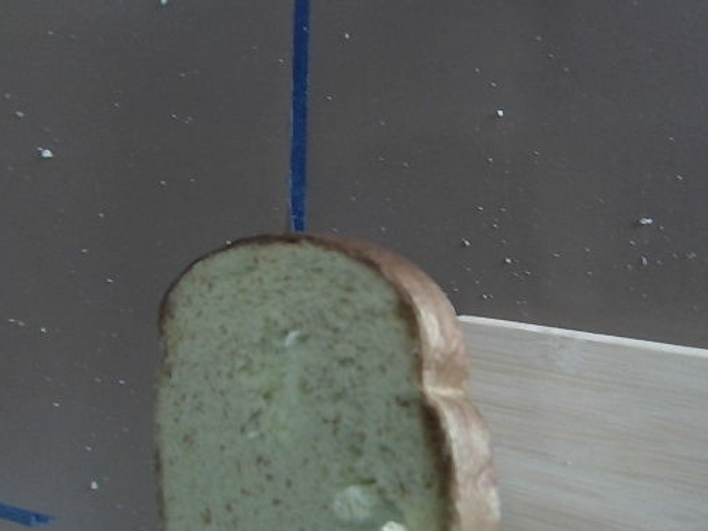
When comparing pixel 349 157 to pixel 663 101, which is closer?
pixel 663 101

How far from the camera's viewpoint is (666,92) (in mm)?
272

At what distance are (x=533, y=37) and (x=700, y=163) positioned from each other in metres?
0.09

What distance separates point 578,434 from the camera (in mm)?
275

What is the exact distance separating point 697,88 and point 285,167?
202 mm

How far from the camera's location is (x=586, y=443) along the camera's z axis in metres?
0.27

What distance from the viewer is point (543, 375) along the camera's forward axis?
0.28 metres

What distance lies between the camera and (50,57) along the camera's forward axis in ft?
1.41

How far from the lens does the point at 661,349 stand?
0.26 metres

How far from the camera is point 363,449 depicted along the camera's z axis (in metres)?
0.16

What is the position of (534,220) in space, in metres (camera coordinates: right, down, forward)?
(0.083, -0.021, 0.298)

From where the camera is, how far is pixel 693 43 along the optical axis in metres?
0.27

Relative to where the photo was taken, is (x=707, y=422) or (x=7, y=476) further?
(x=7, y=476)

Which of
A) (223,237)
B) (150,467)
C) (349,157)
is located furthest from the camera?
(150,467)

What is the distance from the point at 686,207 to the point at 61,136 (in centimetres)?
36.7

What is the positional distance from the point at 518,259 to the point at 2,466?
37.7 centimetres

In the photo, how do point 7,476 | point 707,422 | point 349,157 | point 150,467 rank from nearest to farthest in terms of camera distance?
point 707,422, point 349,157, point 150,467, point 7,476

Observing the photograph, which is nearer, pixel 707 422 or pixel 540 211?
pixel 707 422

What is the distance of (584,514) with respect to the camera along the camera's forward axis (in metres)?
0.27

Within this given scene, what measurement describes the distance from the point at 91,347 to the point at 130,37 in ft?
0.63

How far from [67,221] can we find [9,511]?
0.20 meters

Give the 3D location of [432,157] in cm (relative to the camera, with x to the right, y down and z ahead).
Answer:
(3.9, -5.3, 31.8)

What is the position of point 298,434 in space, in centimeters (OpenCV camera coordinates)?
(-1.4, 4.4, 17.3)
